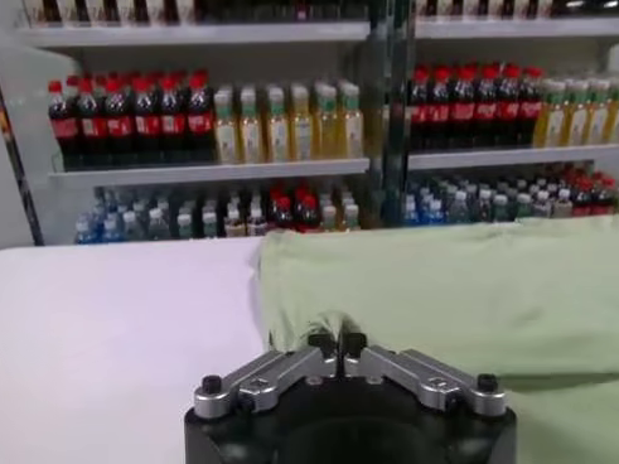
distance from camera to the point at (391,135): 1.12 m
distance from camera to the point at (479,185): 1.44 m
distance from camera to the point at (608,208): 1.34 m
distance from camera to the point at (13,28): 1.06 m
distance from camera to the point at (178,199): 1.38 m
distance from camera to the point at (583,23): 1.16 m
